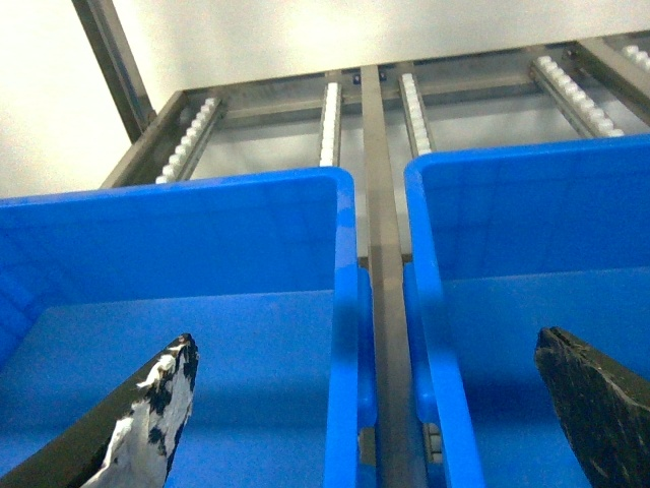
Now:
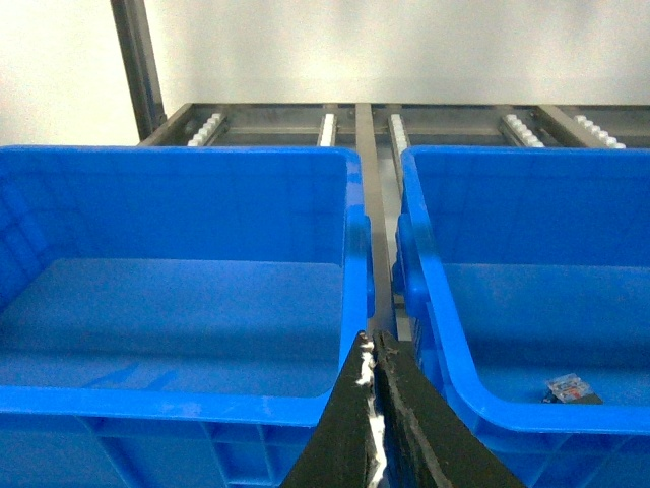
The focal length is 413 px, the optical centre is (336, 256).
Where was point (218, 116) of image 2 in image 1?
[212, 101]
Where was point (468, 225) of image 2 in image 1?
[497, 236]
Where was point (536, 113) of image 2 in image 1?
[575, 50]
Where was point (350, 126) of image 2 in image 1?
[357, 94]
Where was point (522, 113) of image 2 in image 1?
[557, 52]
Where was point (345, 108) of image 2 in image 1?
[350, 73]
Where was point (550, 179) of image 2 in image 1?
[600, 176]
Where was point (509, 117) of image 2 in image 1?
[541, 60]
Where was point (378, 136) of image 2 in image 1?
[388, 102]
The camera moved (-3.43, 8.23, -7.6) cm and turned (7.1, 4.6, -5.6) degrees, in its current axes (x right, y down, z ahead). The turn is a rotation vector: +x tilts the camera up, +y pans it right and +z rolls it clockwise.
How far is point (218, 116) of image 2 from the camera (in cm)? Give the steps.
In image 1: (212, 101)
Lens distortion: small
With the camera's turn undone = (212, 101) rotated by (-7.1, -4.6, 5.6) degrees = (194, 141)
Shift in y = 141 - 116 = 25 px
Pixels from centre = 141 - 256 = -115 px
Depth = (focal length * move down - pixels from centre * move ahead) / shift = (413 * 8.23 - (-115) * (-7.6)) / 25 = (3398.99 - 874) / 25 = 2524.99 / 25 = 101.0 cm
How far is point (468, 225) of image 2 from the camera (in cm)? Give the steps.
In image 1: (497, 236)
Lens distortion: small
With the camera's turn undone = (497, 236) rotated by (-7.1, -4.6, 5.6) degrees = (459, 301)
Shift in y = 301 - 225 = 76 px
Pixels from centre = 301 - 256 = 45 px
Depth = (focal length * move down - pixels from centre * move ahead) / shift = (413 * 8.23 - 45 * (-7.6)) / 76 = (3398.99 - (-342)) / 76 = 3740.99 / 76 = 49.2 cm
